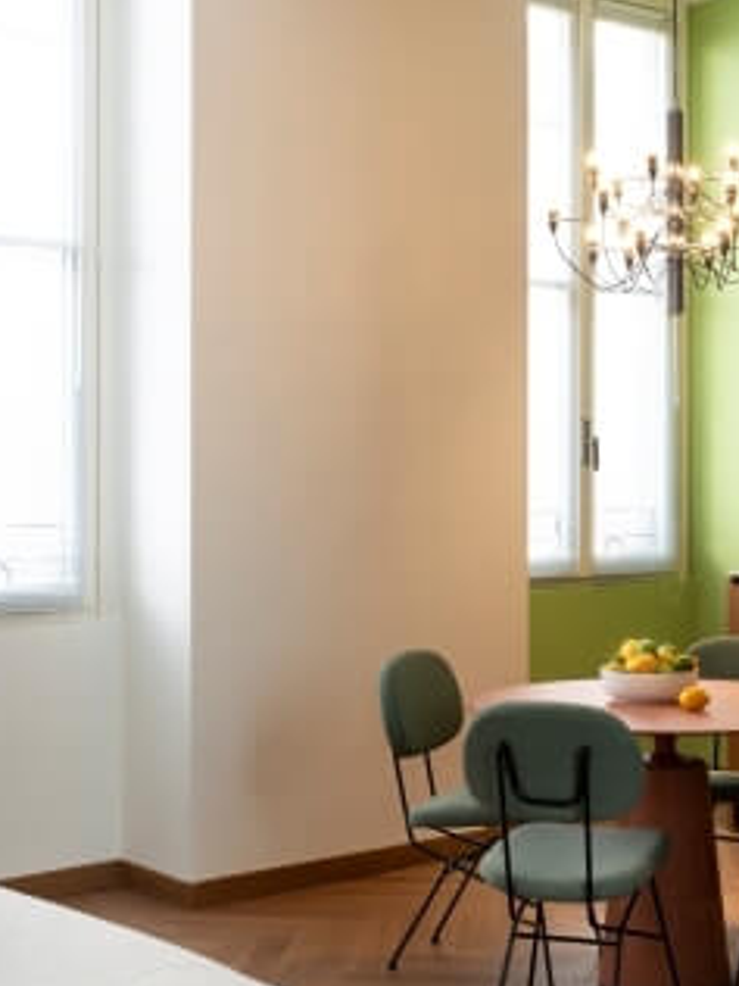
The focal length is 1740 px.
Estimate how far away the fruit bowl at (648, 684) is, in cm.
492.2
